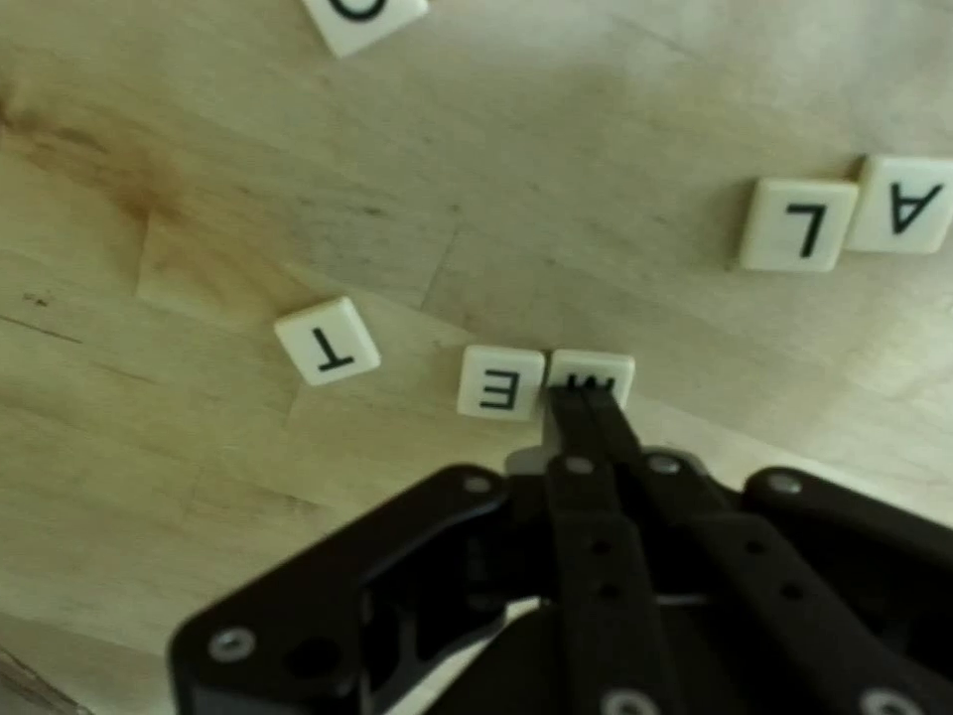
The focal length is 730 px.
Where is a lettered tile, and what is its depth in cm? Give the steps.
Location: (801, 210)
Endpoints: (747, 223), (848, 228)
Span in the image = √((848 − 747)² + (228 − 223)²) = 101 px
Real span ≈ 1.9 cm
Distance = focal length × real span / span in the image = 730 × 1.9 / 101 = 13.7 cm
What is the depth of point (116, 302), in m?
0.167
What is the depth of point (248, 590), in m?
0.095
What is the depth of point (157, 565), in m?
0.221
